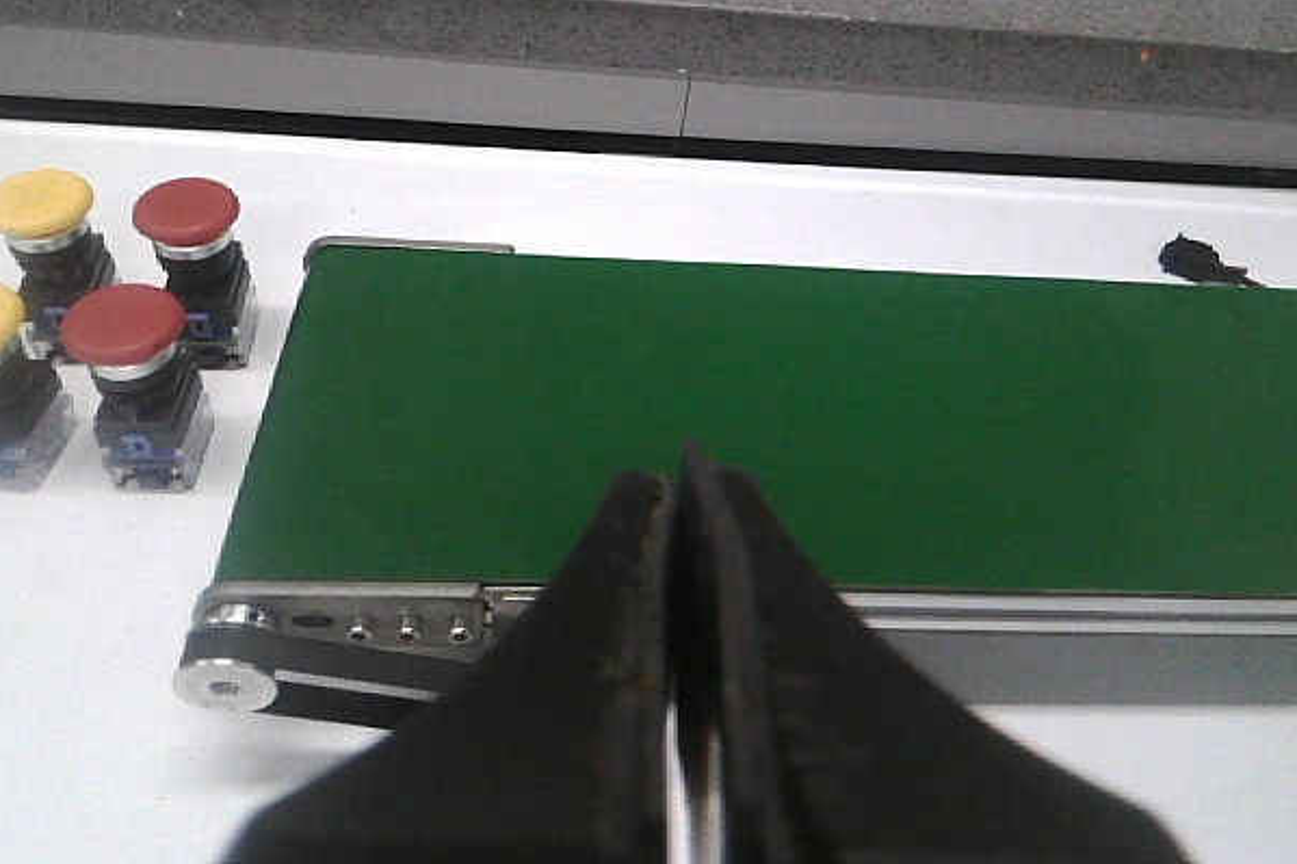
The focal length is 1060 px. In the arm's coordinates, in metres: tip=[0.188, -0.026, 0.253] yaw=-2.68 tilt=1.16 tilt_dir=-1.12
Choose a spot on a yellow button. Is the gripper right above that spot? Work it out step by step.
Yellow button: at (35, 204)
Where the gripper would land: below the picture
Offset right in the picture ~ -0.230 m
Offset up in the picture ~ 0.257 m
Picture right, in the arm's axes = (cos(yaw), sin(yaw)) = (cos(-2.68), sin(-2.68)) = (-0.895, -0.445)
Picture up, in the arm's axes = (-sin(yaw), cos(yaw)) = (0.445, -0.895)
Move = offset right * picture right + offset up * picture up = -0.230 * (-0.895, -0.445) + 0.257 * (0.445, -0.895) = (0.320, -0.128) m
Target = tip + move = (0.188, -0.026) + (0.320, -0.128) = (0.508, -0.154) m
Length of the move = sqrt(0.320**2 + (-0.128)**2) = 0.345 m
Lined up (within 0.02 m)? 0.345 >= 0.02, so no
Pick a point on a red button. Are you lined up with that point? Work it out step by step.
Red button: at (185, 213)
Where the gripper would land: below the picture
Offset right in the picture ~ -0.177 m
Offset up in the picture ~ 0.260 m
Picture right, in the arm's axes = (cos(yaw), sin(yaw)) = (cos(-2.68), sin(-2.68)) = (-0.895, -0.445)
Picture up, in the arm's axes = (-sin(yaw), cos(yaw)) = (0.445, -0.895)
Move = offset right * picture right + offset up * picture up = -0.177 * (-0.895, -0.445) + 0.260 * (0.445, -0.895) = (0.274, -0.154) m
Target = tip + move = (0.188, -0.026) + (0.274, -0.154) = (0.462, -0.180) m
Length of the move = sqrt(0.274**2 + (-0.154)**2) = 0.314 m
Lined up (within 0.02 m)? 0.314 >= 0.02, so no
